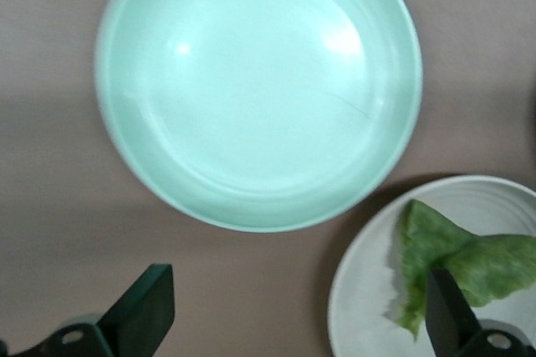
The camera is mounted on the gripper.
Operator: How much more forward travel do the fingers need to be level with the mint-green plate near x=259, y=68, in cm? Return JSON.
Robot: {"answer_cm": 13.1}
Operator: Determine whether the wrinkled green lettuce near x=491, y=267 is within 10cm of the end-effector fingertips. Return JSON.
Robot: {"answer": false}
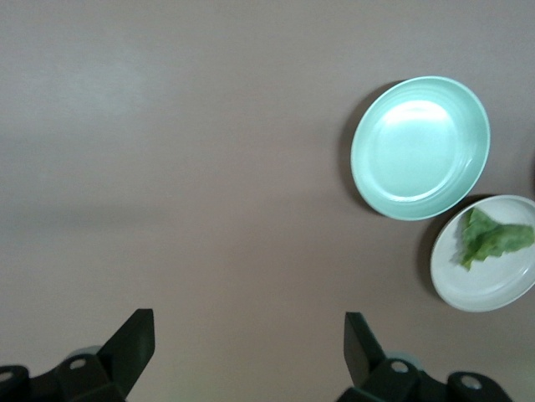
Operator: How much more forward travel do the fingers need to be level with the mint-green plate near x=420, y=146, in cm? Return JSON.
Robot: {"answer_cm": 31.4}
